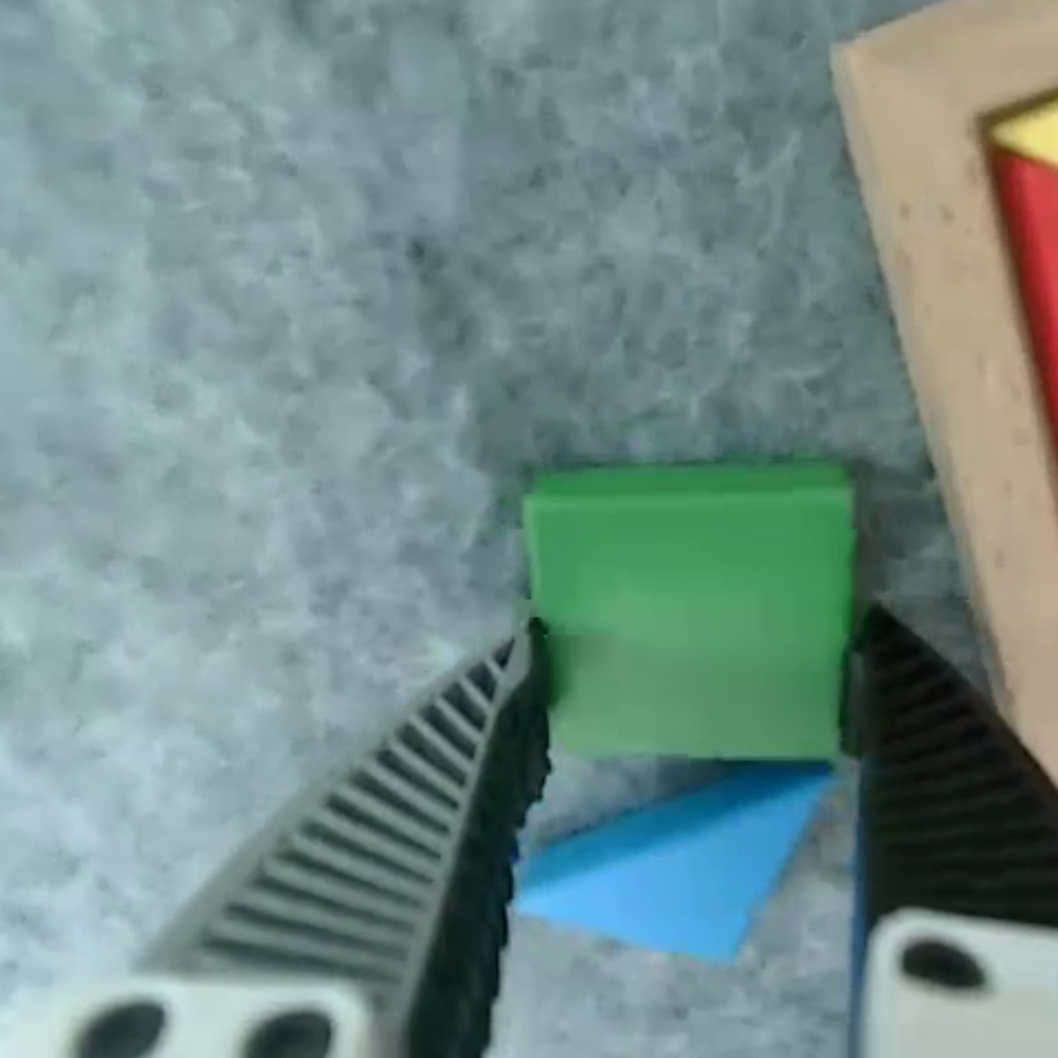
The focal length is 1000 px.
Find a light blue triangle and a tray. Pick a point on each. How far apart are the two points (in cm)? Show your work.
Light blue triangle: pixel (675, 867), depth ~ 12.1 cm
Tray: pixel (940, 397), depth ~ 9.8 cm
Difference across the image ~ 5.9 cm
Depth difference = 12.1 - 9.8 = 2.3 cm
Straight-line distance = sqrt(difference across the image**2 + depth difference**2) = sqrt(5.9**2 + 2.3**2) = 6.3 cm
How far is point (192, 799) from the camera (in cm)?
12.4
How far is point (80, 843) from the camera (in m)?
0.127
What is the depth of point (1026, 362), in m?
0.096
